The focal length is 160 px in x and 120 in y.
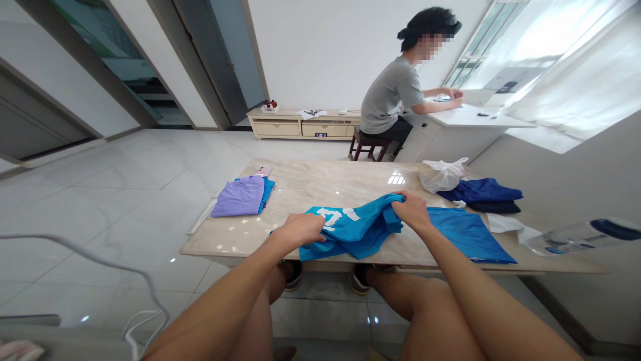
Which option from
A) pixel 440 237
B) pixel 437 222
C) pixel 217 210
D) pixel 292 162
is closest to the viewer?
pixel 440 237

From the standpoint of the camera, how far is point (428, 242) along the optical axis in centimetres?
31.7

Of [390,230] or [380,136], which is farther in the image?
[380,136]

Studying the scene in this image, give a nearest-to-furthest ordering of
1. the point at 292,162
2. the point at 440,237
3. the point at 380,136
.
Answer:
the point at 440,237 < the point at 292,162 < the point at 380,136

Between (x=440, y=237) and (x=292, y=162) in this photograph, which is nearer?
(x=440, y=237)

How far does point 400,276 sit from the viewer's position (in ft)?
1.460

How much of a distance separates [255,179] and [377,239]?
611 millimetres

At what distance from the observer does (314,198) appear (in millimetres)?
695

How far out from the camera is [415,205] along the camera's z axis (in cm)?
37.6

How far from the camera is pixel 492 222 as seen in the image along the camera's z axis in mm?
605

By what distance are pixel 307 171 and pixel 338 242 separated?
51.7 cm

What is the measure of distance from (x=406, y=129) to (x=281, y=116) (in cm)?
141.7

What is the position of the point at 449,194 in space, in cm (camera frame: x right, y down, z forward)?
(60.4, 8.2, 71.7)

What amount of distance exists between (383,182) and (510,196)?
512mm

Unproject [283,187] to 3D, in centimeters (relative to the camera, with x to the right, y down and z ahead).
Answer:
(-16.8, 4.2, 76.8)

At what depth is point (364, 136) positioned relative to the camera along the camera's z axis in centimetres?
141.6

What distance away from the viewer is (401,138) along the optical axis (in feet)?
4.374

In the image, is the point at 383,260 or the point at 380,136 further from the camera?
the point at 380,136

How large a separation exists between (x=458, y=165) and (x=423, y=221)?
57.4 cm

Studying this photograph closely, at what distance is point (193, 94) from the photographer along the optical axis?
2.112 meters

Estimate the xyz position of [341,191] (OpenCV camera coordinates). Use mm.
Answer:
(114, 63, 740)

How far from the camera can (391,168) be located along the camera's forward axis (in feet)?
2.978

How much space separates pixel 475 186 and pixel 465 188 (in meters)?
0.059
